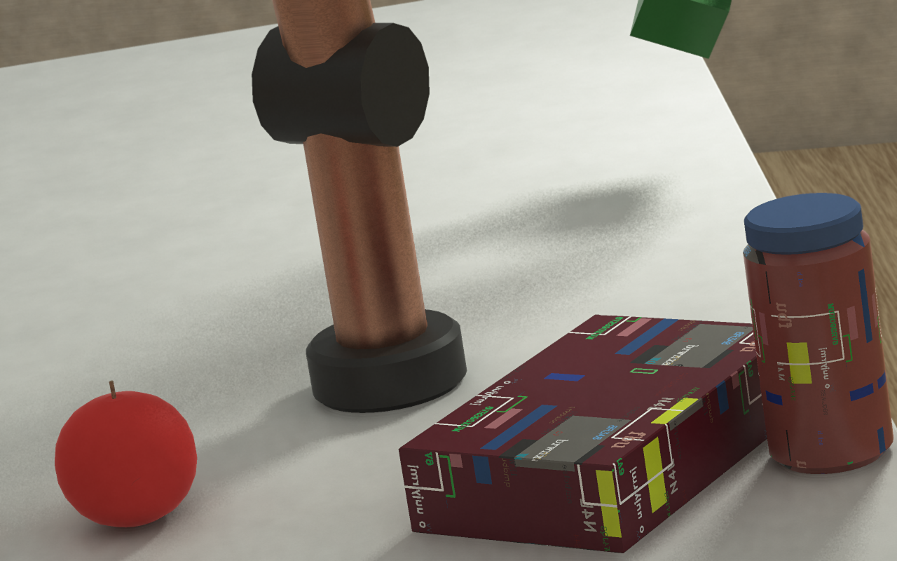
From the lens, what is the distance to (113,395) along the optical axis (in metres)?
1.999

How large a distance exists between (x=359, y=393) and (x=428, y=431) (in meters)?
0.193

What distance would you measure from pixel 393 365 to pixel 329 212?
0.327 ft

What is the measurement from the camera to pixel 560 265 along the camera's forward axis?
2357 millimetres

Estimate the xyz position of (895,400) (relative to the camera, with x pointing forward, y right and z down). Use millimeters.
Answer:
(3847, 487, 130)

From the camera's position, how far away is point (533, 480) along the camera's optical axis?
1.881m

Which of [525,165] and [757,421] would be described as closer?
[757,421]

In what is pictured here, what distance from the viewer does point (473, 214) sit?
2499mm

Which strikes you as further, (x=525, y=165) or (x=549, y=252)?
(x=525, y=165)

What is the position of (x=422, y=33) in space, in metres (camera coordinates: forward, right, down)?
(3.039, -0.023, -0.213)

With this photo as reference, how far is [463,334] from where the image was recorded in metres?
2.250

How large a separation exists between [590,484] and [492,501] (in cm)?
6.6

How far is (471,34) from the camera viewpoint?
9.875ft

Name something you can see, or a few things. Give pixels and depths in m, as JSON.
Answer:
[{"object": "jar", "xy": [817, 333], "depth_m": 1.899}]

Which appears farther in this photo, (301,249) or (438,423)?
(301,249)

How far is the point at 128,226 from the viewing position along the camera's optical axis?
260.5 cm

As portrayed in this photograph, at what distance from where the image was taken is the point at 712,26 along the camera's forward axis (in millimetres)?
2440

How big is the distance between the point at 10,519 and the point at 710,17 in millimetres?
659
